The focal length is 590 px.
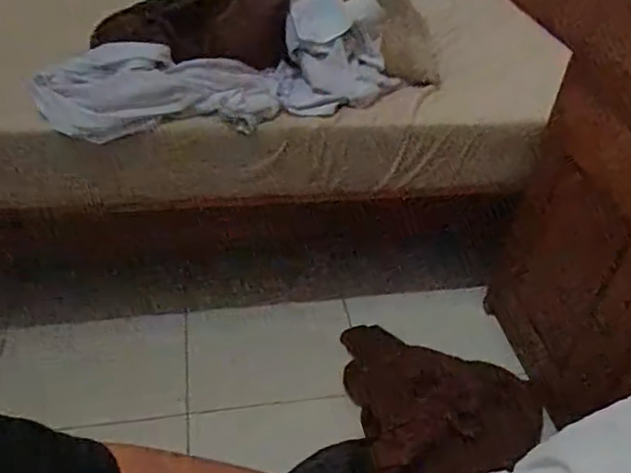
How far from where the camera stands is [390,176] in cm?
131.6

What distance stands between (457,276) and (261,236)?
0.520 m

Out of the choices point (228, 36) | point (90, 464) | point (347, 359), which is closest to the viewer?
point (90, 464)

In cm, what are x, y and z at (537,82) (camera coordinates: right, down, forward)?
(53.7, -37.3, 140.5)

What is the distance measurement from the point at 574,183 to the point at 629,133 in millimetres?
160

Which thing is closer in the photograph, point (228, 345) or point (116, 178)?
point (116, 178)

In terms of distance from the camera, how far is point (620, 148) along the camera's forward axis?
124.9 centimetres

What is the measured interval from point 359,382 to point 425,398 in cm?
14.8

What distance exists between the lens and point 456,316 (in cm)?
154.9

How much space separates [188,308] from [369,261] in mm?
451

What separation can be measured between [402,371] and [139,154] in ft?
2.361

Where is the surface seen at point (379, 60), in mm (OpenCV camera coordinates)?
(136, -375, 1257)

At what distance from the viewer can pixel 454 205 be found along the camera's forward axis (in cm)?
139.3

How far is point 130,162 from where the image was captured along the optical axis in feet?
3.724

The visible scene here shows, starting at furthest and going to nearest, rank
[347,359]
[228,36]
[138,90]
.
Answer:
[347,359] > [228,36] > [138,90]

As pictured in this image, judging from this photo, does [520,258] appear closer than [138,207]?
No

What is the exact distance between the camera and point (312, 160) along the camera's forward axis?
1279 mm

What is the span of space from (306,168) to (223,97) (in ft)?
0.787

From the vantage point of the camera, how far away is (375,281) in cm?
153.2

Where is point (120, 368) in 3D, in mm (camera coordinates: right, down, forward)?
(-429, 290, 1339)

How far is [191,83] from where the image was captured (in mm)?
1124

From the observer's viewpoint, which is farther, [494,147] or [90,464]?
[494,147]

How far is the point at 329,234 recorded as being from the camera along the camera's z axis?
140.4 cm
